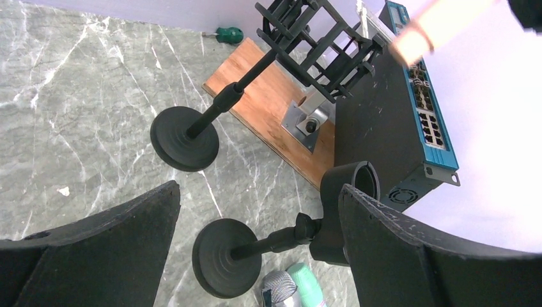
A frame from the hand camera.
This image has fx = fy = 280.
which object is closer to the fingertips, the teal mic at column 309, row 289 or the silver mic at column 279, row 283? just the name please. The silver mic.
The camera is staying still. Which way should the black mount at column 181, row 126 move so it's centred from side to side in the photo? Right.
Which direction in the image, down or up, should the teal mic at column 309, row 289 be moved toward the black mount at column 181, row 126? Up.
